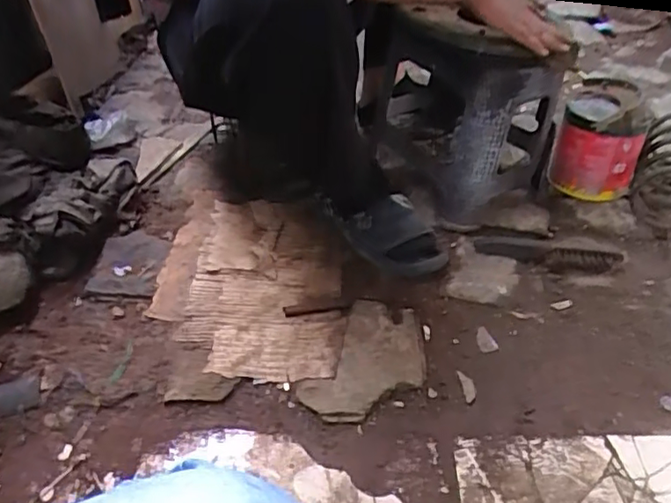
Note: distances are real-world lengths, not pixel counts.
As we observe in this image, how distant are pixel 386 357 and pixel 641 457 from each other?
34.4cm

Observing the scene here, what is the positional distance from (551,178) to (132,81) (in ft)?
2.937

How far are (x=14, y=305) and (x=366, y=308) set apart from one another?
0.506 meters

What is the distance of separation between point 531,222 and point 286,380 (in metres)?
0.521

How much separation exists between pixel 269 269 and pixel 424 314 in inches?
9.93

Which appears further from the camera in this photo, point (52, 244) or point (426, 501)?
point (52, 244)

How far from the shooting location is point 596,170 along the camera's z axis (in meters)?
1.059

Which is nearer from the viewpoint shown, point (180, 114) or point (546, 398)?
point (546, 398)

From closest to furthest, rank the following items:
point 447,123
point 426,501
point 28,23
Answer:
1. point 426,501
2. point 28,23
3. point 447,123

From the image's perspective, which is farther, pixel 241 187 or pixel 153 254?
pixel 241 187

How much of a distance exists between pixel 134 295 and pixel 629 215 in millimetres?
836

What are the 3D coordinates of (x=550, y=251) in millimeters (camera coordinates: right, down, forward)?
(352, 1, 982)

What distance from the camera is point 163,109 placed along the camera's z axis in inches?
48.51

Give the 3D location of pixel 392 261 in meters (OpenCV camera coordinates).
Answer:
(0.093, 0.016, 0.976)

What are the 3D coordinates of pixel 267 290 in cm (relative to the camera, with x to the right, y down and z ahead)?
(-10.7, 6.2, 94.6)

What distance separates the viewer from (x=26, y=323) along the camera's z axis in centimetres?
88.3

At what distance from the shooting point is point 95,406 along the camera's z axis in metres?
0.804

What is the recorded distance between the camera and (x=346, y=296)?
96.7 centimetres

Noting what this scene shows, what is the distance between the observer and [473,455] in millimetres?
763

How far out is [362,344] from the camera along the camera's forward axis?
868 millimetres

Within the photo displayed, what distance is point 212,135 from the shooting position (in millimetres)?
1143

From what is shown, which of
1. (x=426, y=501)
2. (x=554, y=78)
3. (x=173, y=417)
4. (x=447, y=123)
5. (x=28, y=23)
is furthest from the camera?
(x=447, y=123)

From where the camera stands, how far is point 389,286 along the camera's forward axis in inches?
37.90
